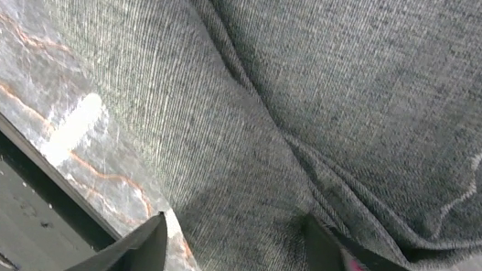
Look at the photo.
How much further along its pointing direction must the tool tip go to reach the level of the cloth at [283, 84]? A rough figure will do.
approximately 35 mm
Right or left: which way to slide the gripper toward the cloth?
right
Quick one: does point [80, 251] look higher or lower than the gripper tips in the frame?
lower
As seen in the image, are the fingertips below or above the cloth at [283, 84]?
below
